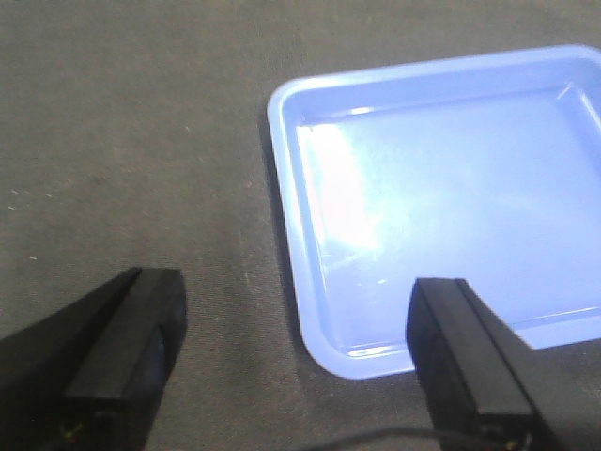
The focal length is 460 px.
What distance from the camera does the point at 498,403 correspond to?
0.07 metres

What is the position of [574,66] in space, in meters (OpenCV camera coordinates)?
(0.271, -0.132, 0.444)

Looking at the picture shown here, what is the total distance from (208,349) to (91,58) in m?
0.34

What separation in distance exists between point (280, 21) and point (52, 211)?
312 mm

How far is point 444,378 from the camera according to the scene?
0.09 metres

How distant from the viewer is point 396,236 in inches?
15.19

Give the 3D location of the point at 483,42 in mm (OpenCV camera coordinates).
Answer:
(205, -172, 494)

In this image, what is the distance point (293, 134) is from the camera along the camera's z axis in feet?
1.43

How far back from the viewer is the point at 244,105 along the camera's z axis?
1.508 ft

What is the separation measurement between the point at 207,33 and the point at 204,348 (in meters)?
0.34

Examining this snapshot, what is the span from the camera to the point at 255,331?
347 millimetres

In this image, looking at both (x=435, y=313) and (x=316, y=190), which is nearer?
(x=435, y=313)

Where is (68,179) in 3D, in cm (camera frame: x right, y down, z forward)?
(-20.0, -2.3, 42.1)

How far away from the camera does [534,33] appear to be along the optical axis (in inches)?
19.63

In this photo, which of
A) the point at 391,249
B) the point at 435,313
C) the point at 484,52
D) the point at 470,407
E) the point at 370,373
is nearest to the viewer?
the point at 470,407

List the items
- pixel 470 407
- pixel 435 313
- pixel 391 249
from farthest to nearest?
pixel 391 249 → pixel 435 313 → pixel 470 407

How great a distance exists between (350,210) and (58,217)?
25.1 centimetres

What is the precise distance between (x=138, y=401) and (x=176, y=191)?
0.34 meters

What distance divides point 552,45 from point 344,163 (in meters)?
0.27

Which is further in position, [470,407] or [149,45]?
[149,45]

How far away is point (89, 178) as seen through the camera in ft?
1.38

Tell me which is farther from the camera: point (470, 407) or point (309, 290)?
point (309, 290)

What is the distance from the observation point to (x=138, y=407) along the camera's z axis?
0.278 ft
